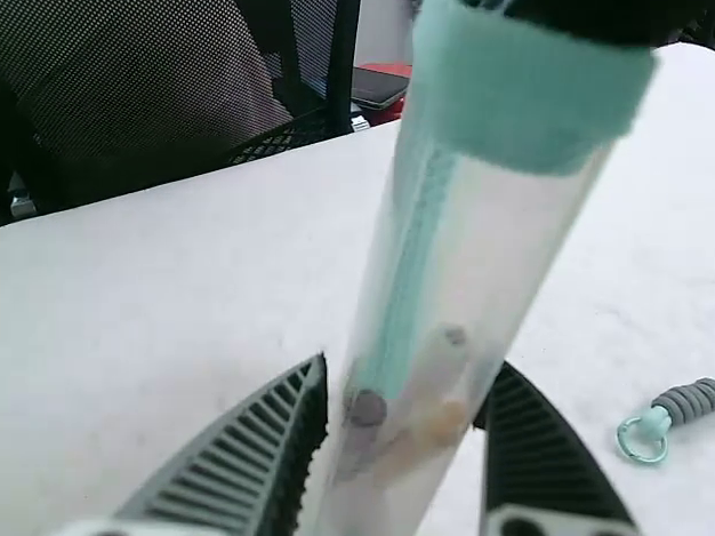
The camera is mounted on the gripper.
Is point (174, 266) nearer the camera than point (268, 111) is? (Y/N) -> Y
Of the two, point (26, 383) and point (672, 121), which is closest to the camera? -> Point (26, 383)
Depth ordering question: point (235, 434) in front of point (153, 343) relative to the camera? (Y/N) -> Y
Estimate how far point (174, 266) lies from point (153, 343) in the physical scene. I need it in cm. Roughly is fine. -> 8 cm
